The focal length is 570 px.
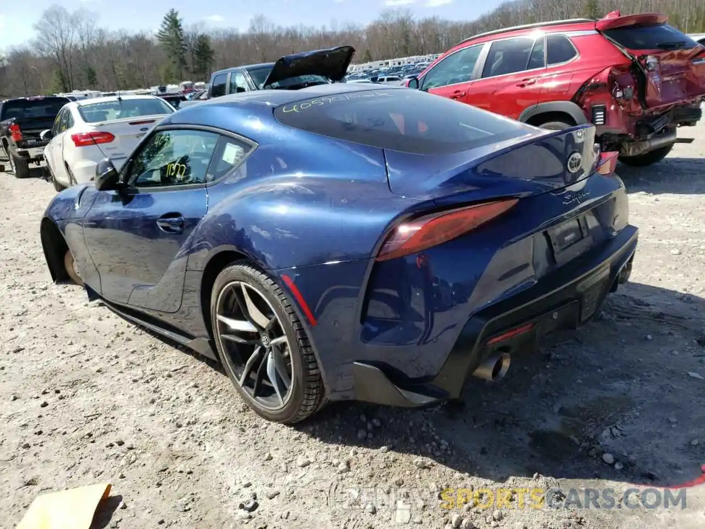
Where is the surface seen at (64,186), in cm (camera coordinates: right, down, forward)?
(-496, -134, 972)

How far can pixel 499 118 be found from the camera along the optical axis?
3.20m

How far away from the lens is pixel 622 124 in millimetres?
6230

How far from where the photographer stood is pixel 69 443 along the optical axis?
9.46 ft

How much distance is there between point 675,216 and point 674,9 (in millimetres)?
84281

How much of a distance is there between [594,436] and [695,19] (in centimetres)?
7070

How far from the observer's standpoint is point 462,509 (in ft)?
7.26

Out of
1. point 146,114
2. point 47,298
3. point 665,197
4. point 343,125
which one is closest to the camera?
point 343,125

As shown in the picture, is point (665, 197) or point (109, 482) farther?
point (665, 197)

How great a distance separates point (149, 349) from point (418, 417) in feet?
6.63

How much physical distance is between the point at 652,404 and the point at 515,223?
1.23m

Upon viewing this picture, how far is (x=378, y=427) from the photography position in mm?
2766

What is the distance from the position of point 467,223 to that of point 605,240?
969 mm

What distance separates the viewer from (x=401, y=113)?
9.83 feet

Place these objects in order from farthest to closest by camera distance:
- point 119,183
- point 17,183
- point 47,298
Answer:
1. point 17,183
2. point 47,298
3. point 119,183

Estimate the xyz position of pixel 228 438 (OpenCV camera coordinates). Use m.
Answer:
(-0.62, 0.87, 2.82)

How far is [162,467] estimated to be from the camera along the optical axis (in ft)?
8.68

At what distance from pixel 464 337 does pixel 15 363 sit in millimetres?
3182

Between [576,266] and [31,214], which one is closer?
[576,266]

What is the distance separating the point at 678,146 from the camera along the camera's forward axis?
931 cm

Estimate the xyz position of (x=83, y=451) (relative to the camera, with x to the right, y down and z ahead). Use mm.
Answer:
(-1335, 928, 2805)

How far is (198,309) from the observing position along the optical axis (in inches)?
122
